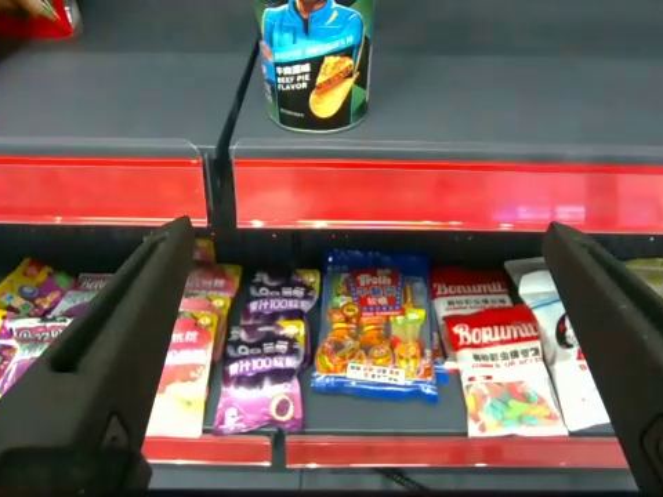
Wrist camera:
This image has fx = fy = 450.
The green-black can located at (x=311, y=62) is at a depth of 23.3 cm.
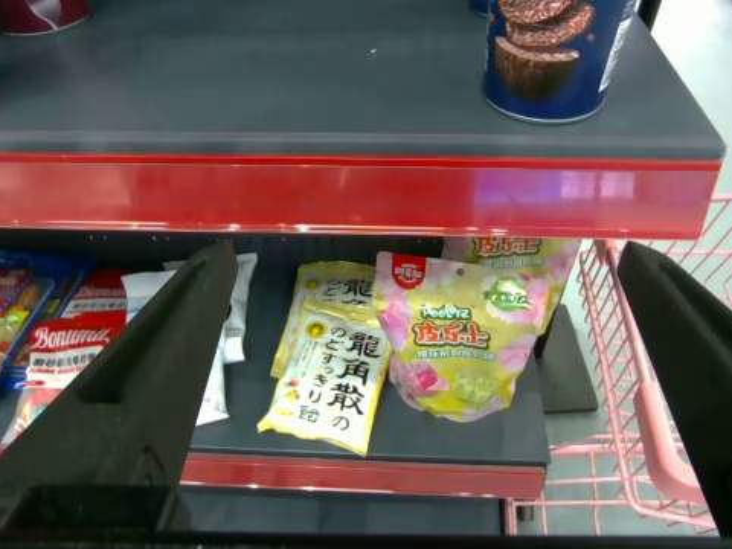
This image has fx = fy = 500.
The surface at (x=116, y=157) is at a depth of 25.3 cm.
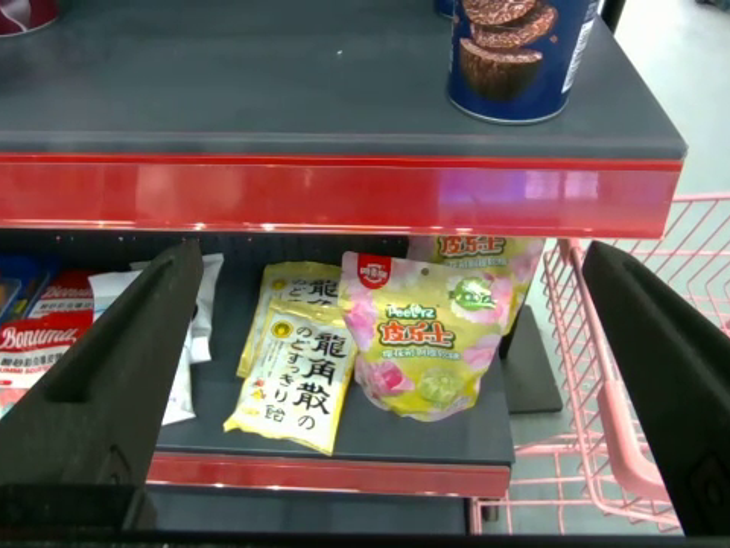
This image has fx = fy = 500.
The blue can located at (x=519, y=55) is at a depth of 23.6 cm.
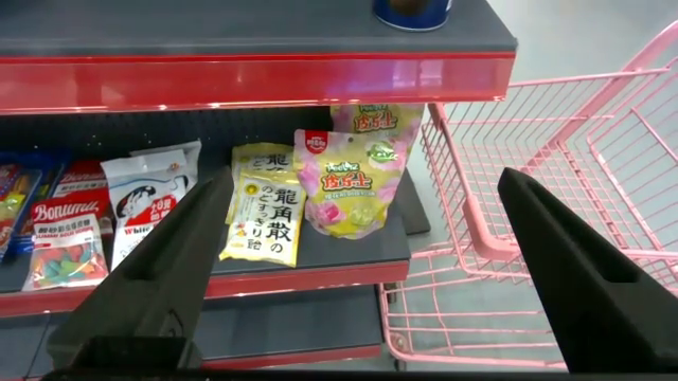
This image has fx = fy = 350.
The surface at (x=362, y=68) is at a depth of 27.0 cm.
